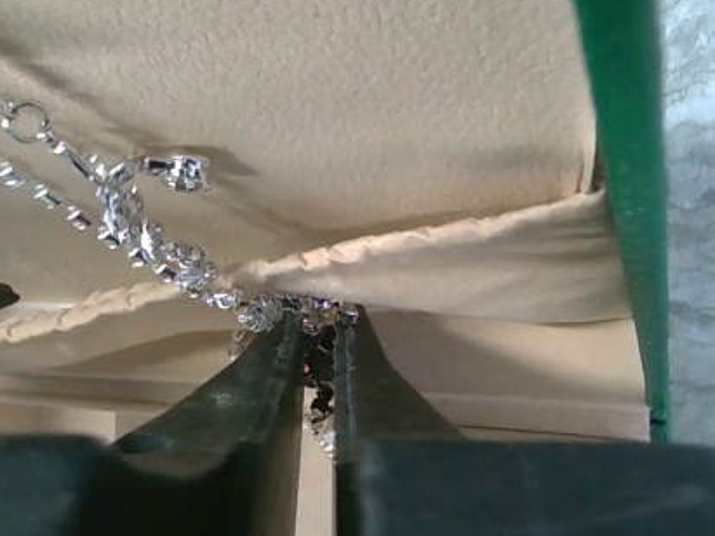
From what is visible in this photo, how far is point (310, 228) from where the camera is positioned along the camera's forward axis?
0.419 feet

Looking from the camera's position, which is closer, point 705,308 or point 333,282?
point 333,282

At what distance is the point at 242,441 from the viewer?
0.076m

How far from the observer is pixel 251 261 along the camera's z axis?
0.132 metres

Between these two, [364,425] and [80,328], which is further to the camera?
[80,328]

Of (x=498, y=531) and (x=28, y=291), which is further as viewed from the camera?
(x=28, y=291)

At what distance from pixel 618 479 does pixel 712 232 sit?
0.166 metres

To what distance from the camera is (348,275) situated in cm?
12.5

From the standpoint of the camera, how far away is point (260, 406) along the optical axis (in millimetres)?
90

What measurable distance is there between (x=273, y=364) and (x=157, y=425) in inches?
1.03

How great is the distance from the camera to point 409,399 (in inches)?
3.66

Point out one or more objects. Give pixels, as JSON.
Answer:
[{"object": "rhinestone chain", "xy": [106, 195]}]

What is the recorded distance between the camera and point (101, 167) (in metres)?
0.112

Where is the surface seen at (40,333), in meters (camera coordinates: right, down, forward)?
(-0.070, 0.014, 0.150)

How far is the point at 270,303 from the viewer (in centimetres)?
13.5

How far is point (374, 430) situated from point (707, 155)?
0.141 meters

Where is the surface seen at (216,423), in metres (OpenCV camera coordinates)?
(-0.017, 0.019, 0.083)
